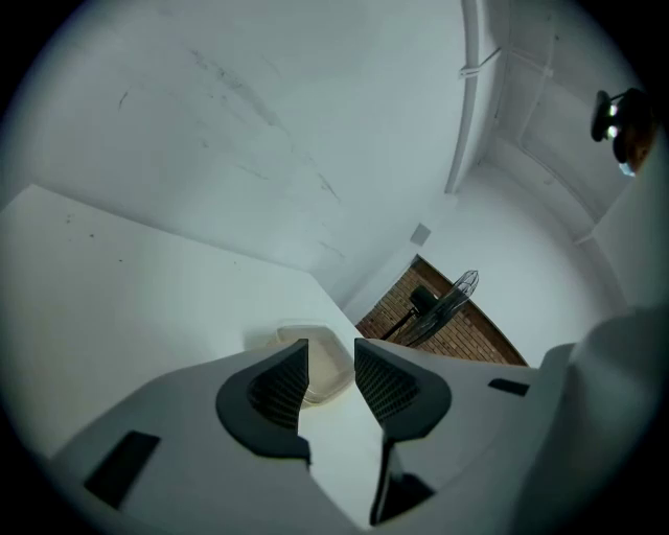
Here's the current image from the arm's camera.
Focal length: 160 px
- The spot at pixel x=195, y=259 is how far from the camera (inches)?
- Somewhere near 9.0 in.
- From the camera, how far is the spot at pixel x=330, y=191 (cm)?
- 44.4 cm.
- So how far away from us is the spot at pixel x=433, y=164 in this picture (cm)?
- It's about 81.0 cm away.
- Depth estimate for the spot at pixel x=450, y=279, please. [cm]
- The camera is 143.7 cm from the spot at pixel x=450, y=279.
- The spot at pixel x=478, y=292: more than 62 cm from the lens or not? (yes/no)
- Yes.
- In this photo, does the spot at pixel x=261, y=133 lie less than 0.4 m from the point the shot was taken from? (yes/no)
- Yes.
